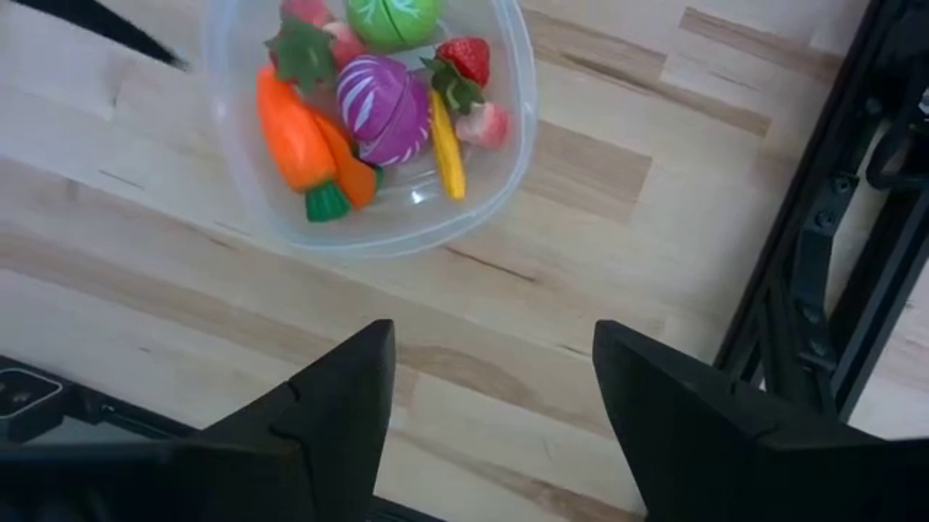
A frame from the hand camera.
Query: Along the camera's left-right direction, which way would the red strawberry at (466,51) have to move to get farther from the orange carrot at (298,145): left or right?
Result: Right.
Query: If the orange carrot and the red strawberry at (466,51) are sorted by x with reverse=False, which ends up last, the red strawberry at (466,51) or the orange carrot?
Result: The red strawberry.
